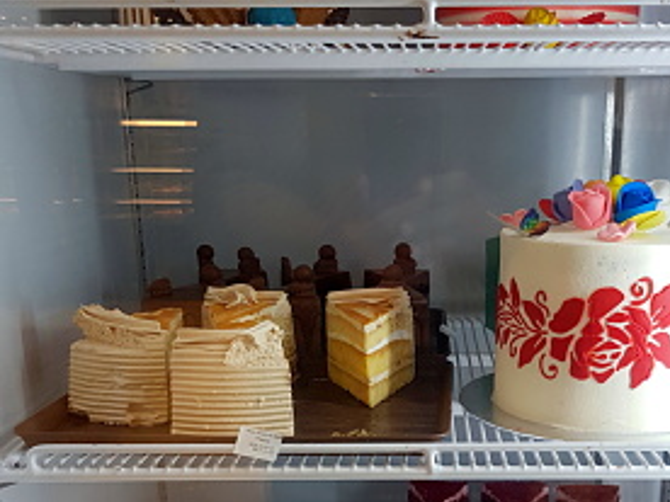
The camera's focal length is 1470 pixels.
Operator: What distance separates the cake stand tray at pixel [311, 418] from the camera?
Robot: about 4.3 ft
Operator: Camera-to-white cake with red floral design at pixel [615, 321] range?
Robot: about 4.0 ft
